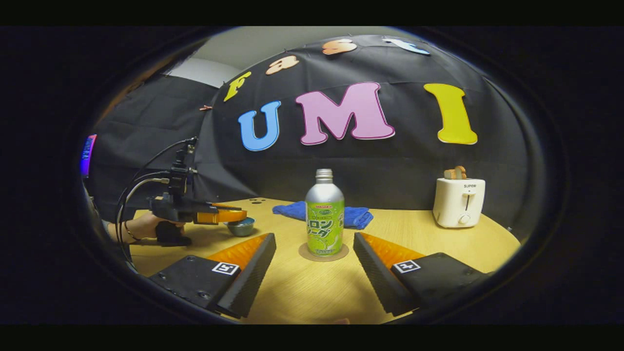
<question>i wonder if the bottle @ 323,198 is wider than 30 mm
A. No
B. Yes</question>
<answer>B</answer>
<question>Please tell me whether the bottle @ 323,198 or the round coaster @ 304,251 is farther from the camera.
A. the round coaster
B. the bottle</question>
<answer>A</answer>
